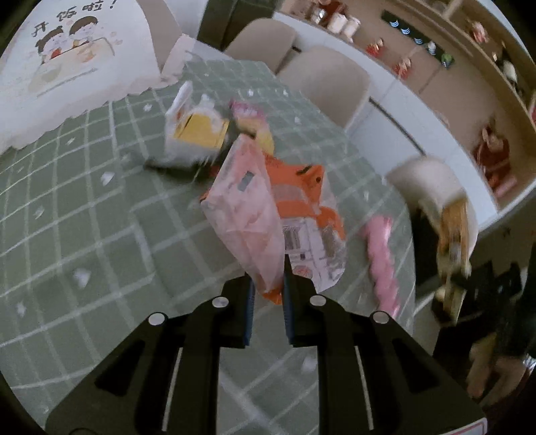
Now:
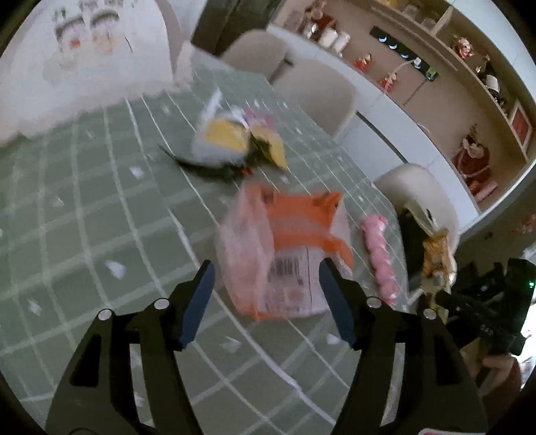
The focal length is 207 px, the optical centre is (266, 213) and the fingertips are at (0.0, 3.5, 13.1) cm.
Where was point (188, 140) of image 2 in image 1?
[164, 139]
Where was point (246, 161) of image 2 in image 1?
[220, 157]
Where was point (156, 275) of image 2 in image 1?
[118, 285]
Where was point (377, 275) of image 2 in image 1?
[376, 290]
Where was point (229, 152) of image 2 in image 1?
[201, 150]
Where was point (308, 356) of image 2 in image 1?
[277, 380]
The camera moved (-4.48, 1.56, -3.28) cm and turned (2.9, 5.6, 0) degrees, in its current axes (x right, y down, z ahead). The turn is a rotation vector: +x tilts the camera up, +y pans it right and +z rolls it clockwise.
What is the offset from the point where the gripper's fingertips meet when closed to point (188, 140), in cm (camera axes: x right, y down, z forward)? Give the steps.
Same point in image 1: (164, 139)
Lens distortion: too large to triangulate
Depth by eye ≈ 24.8 cm
Right of the camera ≈ -10.3 cm
Down from the camera ≈ -9.7 cm
From the fingertips = (right, down, depth) - fingertips = (-10.3, -9.7, 24.8) - (0.0, 3.5, 13.1) = (-10.3, -13.2, 11.7) cm
Between the fingers? no
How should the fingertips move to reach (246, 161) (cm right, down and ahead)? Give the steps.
Same point in image 1: (220, 157)
Lens distortion: small
Without the rotation = (220, 157) rotated by (-2.9, -5.6, 0) degrees = (199, 167)
Shift in x = 199 - 246 = -47 px
Pixels from centre = 199 - 266 = -67 px
Depth = (focal length * move right - pixels from centre * move ahead) / shift = (207 * (-4.48) - (-67) * (-3.28)) / (-47) = (-927.36 - 219.76) / (-47) = -1147.12 / (-47) = 24.4 cm
Right of the camera = (x - centre x) * depth / focal length = (246 - 266) * 24.4 / 207 = -2.4 cm
Down from the camera = (y - centre y) * depth / focal length = (161 - 213) * 24.4 / 207 = -6.1 cm
From the fingertips = (right, down, depth) - fingertips = (-2.4, -6.1, 24.4) - (0.0, 3.5, 13.1) = (-2.4, -9.6, 11.3) cm
Between the fingers? no
